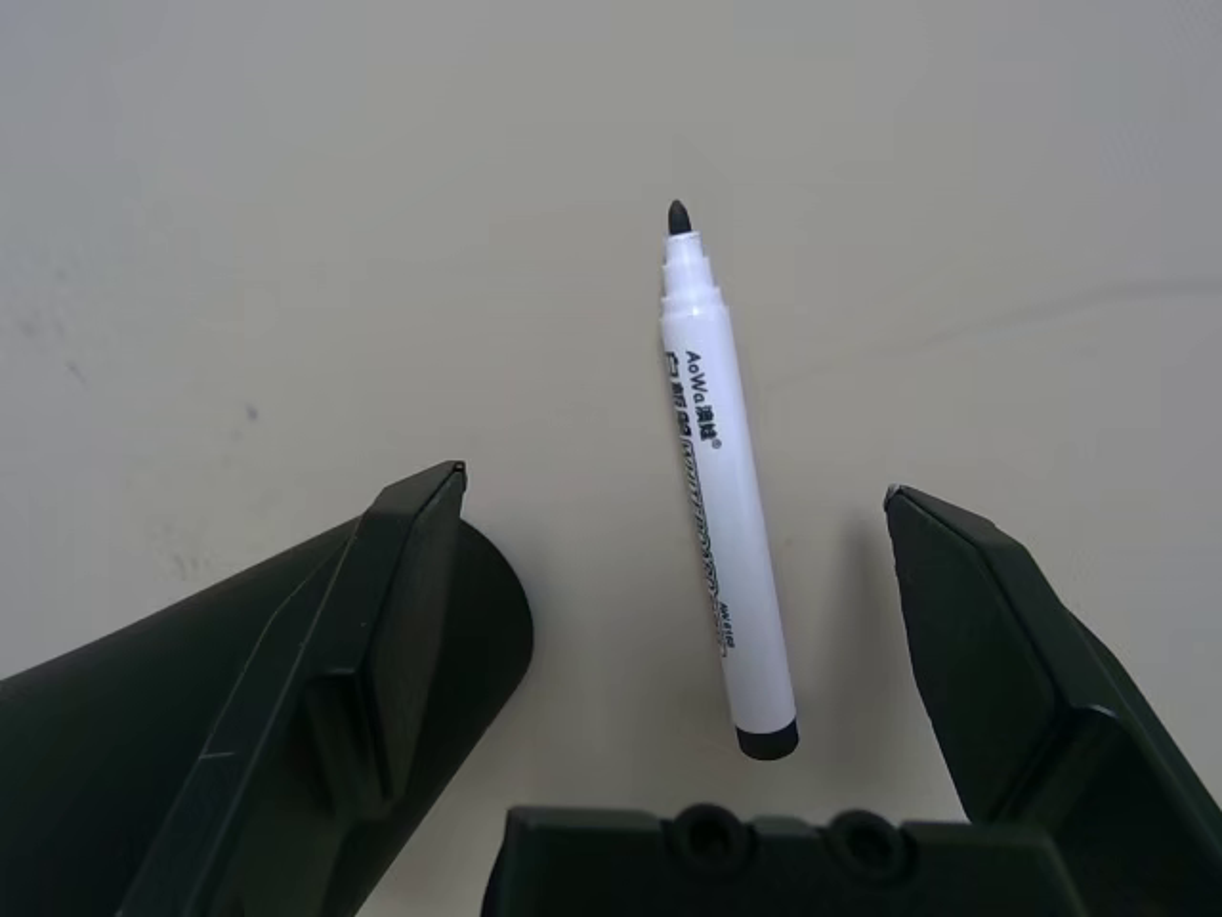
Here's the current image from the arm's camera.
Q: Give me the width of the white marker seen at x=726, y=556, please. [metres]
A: Just about 0.014 m.
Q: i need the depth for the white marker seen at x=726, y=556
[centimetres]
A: I'd say 15.7 cm.
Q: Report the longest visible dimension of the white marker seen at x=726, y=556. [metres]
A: 0.122 m or so.
